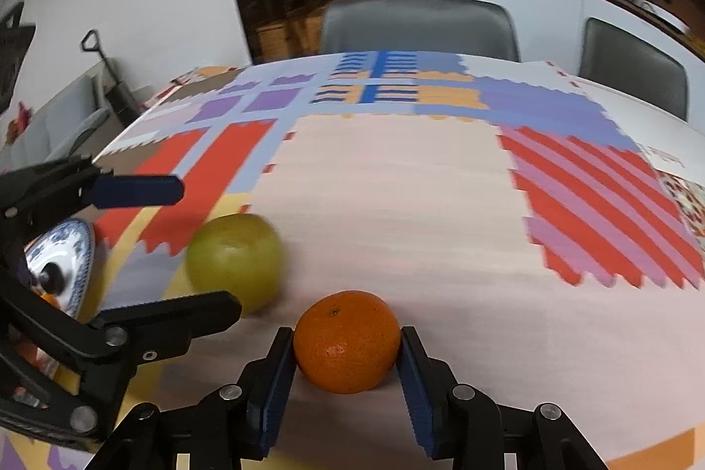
**Looking through the camera, which side of the green fruit @ x=236, y=253 does the mandarin @ x=348, y=337 sit on, right or left?
A) right B) left**
A) right

**In this photo, which way should my eyes move to go from the mandarin @ x=348, y=337 to the green fruit @ x=236, y=253, left or right?
A) right B) left**
B) left

